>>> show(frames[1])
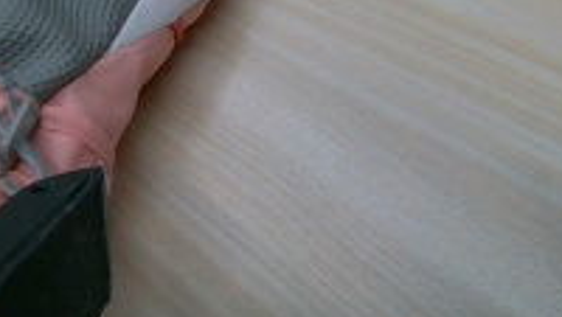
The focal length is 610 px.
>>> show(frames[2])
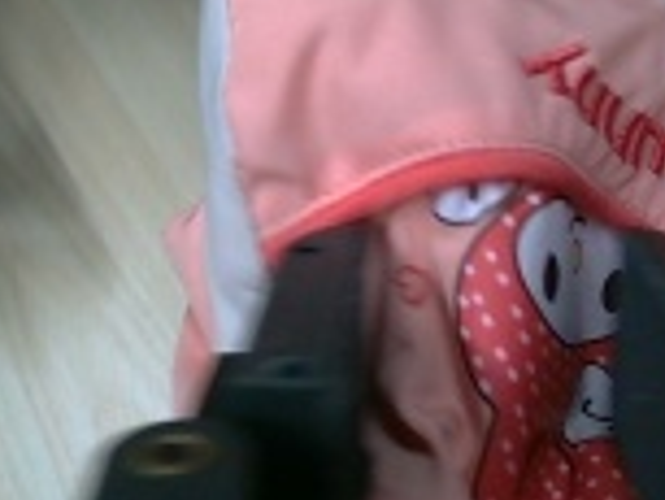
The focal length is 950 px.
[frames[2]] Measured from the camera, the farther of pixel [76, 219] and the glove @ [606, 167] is pixel [76, 219].
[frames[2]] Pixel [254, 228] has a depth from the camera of 4.9 in.
